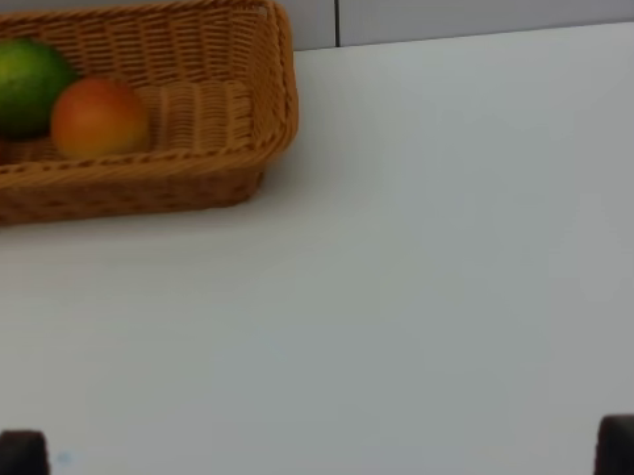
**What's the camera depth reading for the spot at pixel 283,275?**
about 47.8 cm

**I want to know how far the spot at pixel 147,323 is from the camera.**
about 46.0 cm

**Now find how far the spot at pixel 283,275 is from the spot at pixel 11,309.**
about 16.6 cm

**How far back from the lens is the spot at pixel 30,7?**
about 58.6 cm

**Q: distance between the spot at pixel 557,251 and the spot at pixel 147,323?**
about 24.5 cm

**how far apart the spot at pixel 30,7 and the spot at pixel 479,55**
about 33.6 cm

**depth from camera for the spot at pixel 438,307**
about 45.2 cm

